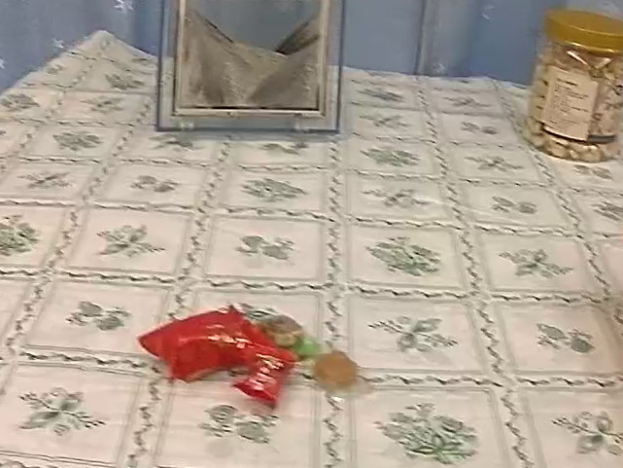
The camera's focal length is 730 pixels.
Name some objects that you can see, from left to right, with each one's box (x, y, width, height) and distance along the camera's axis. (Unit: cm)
1. red candy packet: [139, 306, 158, 101], 38.9 cm
2. brown round candy: [311, 351, 48, 40], 40.9 cm

